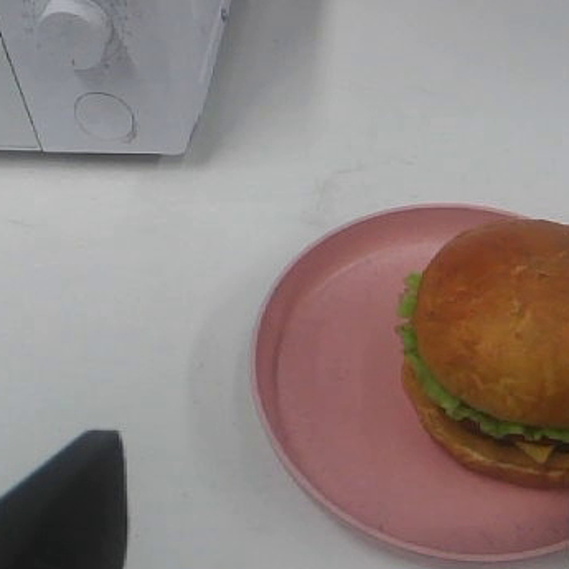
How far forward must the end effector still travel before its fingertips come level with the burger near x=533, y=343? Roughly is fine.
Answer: 19 centimeters
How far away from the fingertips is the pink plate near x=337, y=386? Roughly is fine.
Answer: 30 centimeters
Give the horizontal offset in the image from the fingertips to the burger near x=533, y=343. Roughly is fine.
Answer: 8 centimeters to the right
